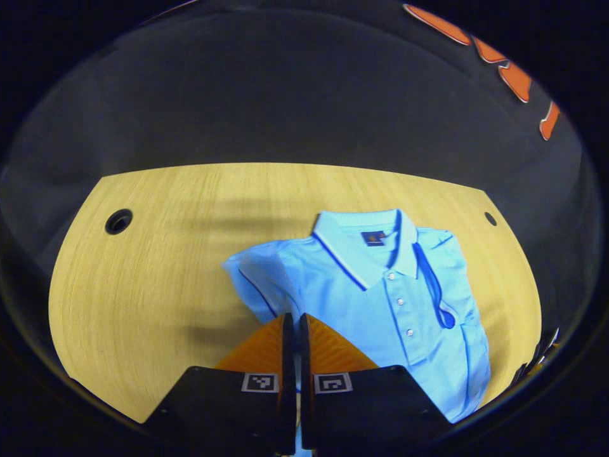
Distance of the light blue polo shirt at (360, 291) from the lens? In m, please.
0.22 meters
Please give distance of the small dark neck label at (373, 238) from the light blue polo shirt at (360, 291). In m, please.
0.09 meters
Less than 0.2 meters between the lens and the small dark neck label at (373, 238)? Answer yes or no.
no
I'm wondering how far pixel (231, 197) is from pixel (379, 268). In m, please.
0.23 meters
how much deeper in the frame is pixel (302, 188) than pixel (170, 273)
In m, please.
0.13 meters
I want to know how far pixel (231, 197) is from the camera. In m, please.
0.28 meters
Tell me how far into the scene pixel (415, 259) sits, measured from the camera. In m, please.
0.25 meters
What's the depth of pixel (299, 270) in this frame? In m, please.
0.23 meters
